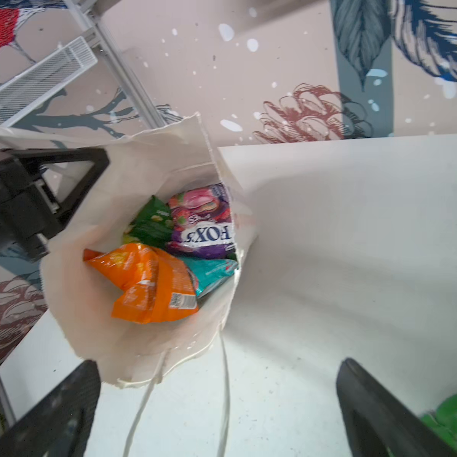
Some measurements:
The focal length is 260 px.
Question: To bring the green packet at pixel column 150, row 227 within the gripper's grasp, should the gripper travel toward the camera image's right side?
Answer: no

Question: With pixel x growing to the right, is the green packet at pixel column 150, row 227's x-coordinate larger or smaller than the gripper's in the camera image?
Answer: smaller

